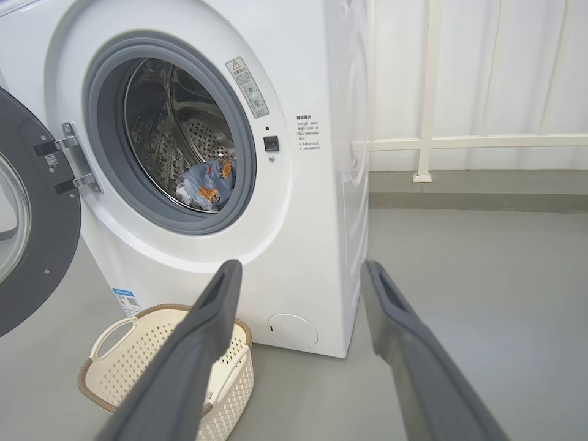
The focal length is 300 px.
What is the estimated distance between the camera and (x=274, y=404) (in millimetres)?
526

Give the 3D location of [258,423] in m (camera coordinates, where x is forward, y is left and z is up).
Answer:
(0.498, 0.061, -0.340)

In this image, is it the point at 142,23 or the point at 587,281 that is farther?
the point at 587,281

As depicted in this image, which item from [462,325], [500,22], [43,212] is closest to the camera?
[43,212]

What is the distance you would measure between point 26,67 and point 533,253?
3.805 ft

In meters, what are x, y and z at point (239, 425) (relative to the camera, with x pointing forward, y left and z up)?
(0.499, 0.093, -0.345)

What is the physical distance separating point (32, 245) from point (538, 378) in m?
0.87

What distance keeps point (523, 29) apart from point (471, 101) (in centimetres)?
22.6

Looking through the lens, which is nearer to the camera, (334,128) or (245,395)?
(334,128)

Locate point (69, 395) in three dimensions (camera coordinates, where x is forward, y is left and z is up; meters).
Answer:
(0.598, 0.466, -0.363)

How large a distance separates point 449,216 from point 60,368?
1182 millimetres

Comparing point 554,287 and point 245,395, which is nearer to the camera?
point 245,395

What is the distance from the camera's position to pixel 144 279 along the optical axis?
0.64m

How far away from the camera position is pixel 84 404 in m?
0.58

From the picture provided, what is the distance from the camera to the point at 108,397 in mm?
526

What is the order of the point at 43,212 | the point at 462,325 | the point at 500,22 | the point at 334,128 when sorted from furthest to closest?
the point at 500,22 → the point at 462,325 → the point at 43,212 → the point at 334,128

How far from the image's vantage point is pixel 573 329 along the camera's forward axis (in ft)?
1.86

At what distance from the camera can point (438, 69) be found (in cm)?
94.6

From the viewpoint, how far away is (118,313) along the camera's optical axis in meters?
0.81

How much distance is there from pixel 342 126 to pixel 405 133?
0.74 metres

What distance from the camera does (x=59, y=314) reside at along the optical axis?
0.83 meters

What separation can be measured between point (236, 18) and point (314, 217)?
0.859 ft

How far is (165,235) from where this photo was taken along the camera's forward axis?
576 millimetres
